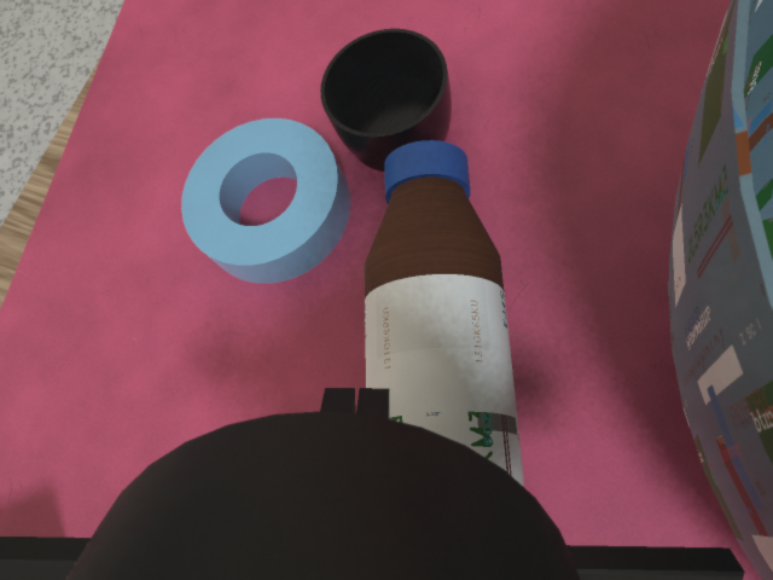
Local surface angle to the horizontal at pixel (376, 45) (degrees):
89°
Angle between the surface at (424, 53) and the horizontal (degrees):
89°
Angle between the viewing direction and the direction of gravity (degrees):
24°
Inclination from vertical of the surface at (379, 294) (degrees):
50°
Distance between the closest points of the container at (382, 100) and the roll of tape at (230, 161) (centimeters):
0.6 centimetres
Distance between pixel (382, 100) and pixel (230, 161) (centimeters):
6.7 centimetres
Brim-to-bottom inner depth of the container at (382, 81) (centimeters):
2.4 centimetres
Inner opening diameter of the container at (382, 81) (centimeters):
4.5 centimetres
